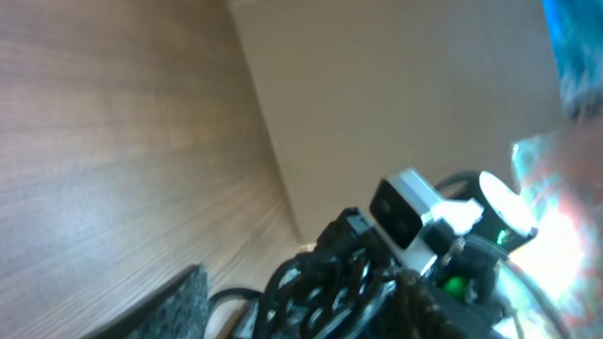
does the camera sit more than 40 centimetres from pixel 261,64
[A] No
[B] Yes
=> [B] Yes
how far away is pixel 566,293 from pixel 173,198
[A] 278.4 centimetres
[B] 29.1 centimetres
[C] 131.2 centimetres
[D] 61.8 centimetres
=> [A] 278.4 centimetres
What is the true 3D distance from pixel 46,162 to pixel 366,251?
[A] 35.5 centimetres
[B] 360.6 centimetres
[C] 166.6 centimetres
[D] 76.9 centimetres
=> [A] 35.5 centimetres
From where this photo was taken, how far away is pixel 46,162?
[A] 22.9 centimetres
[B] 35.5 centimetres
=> [B] 35.5 centimetres
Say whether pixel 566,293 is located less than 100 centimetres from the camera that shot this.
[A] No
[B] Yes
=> [A] No
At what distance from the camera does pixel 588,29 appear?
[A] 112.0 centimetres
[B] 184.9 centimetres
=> [B] 184.9 centimetres
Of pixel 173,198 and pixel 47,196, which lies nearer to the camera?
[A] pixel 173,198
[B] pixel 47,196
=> [B] pixel 47,196
